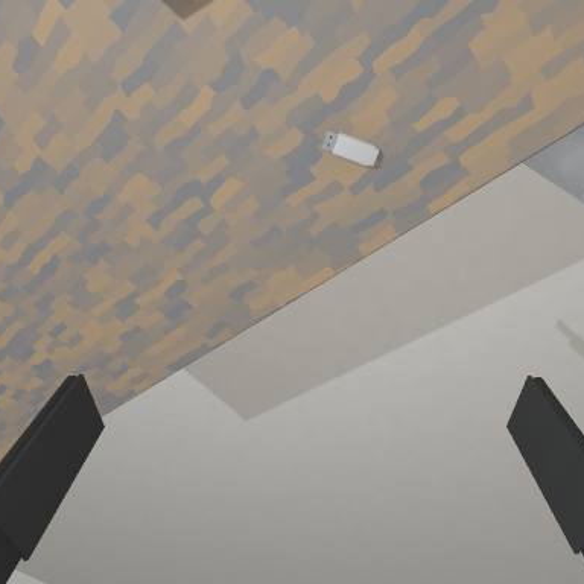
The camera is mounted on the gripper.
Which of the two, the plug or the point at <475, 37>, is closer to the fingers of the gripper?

the plug

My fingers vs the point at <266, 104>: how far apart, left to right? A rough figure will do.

left: 0.03 m

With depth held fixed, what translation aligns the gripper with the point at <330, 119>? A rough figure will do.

right: 0.02 m, then up: 0.04 m

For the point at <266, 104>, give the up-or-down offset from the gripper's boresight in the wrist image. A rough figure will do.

up: 0.05 m

